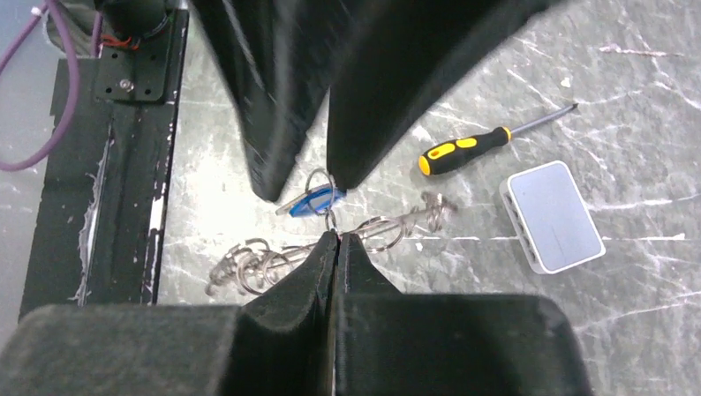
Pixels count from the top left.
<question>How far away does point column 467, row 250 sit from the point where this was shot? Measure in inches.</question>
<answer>~15.3 inches</answer>
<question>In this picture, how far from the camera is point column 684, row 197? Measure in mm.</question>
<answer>~410 millimeters</answer>
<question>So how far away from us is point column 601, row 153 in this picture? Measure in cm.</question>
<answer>~41.7 centimeters</answer>
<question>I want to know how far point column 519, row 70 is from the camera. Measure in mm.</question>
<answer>~434 millimeters</answer>
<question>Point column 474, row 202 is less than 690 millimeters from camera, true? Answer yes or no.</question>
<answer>yes</answer>
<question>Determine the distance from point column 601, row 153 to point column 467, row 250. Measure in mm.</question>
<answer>~192 millimeters</answer>
